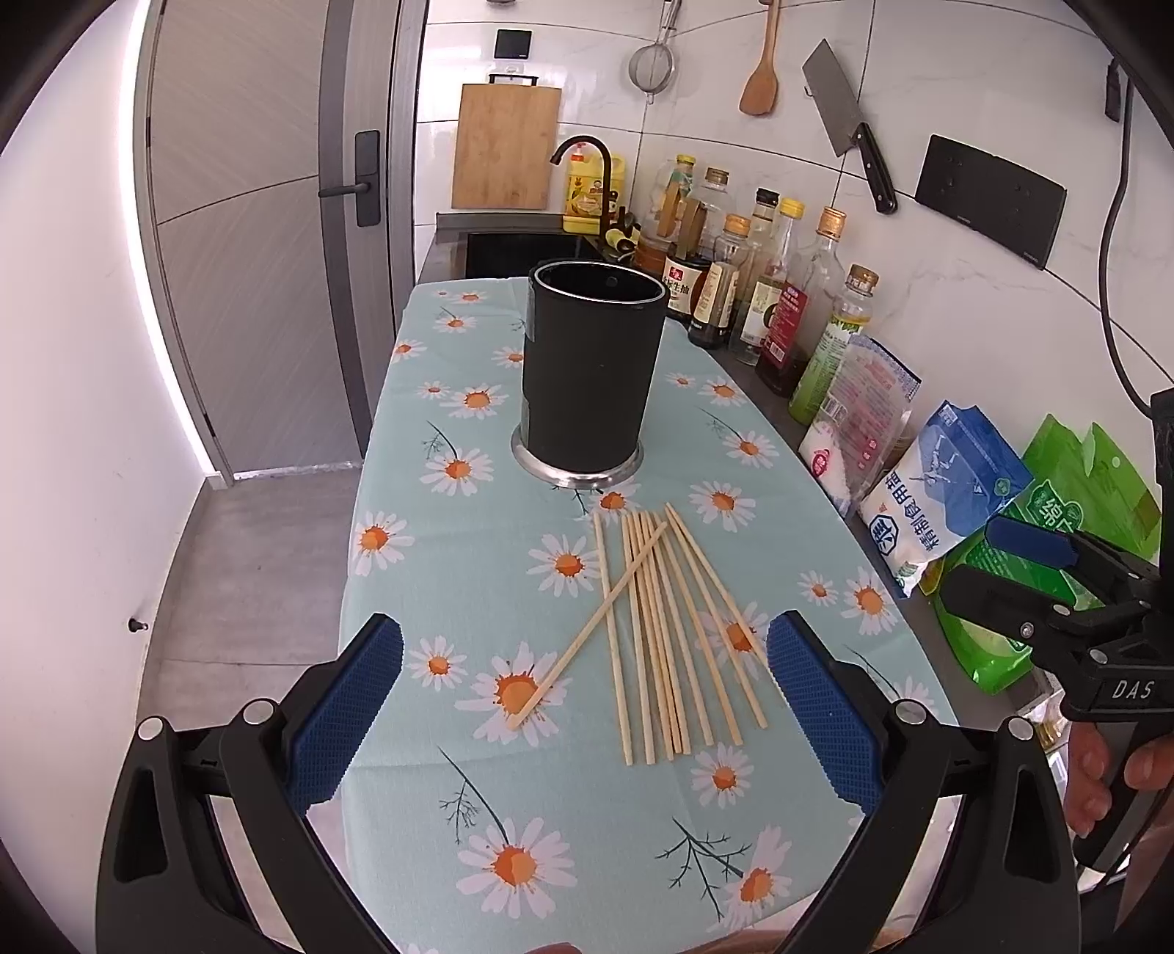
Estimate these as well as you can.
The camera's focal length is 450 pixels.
Quick check: width of the black cylindrical utensil holder?
A) 0.099 m
B) 0.057 m
A
Can you see whether the cutting board or the pale wooden chopstick at (577,643) is farther from the camera?
A) the cutting board
B) the pale wooden chopstick
A
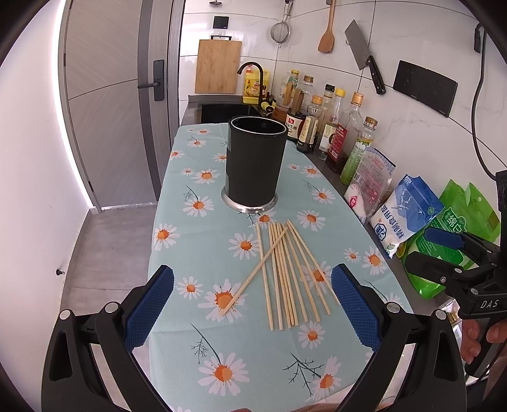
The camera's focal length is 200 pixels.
Can you see whether the cutting board or the pale wooden chopstick at (261,249) is farther from the camera?
A) the pale wooden chopstick
B) the cutting board
B
